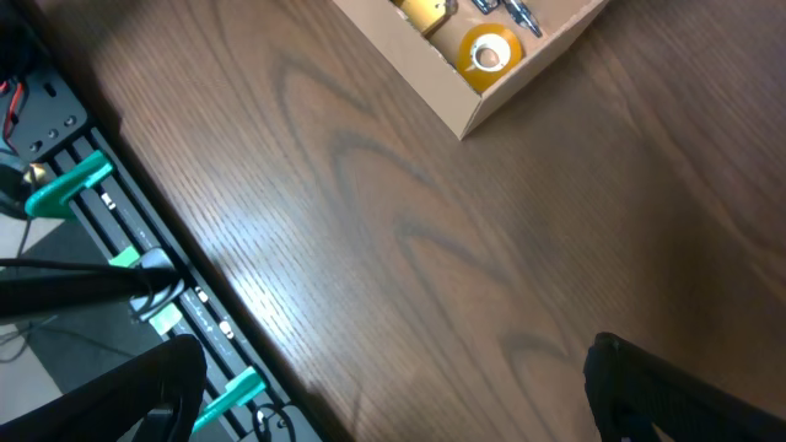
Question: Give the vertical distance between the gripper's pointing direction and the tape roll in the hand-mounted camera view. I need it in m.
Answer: up by 0.062

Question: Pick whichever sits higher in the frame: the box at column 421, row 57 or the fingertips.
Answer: The box at column 421, row 57

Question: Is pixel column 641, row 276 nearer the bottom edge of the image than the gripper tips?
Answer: No

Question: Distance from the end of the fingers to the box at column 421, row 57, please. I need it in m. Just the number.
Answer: 0.251

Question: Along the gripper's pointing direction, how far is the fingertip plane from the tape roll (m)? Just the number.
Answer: 0.317

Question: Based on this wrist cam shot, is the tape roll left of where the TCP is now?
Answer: No

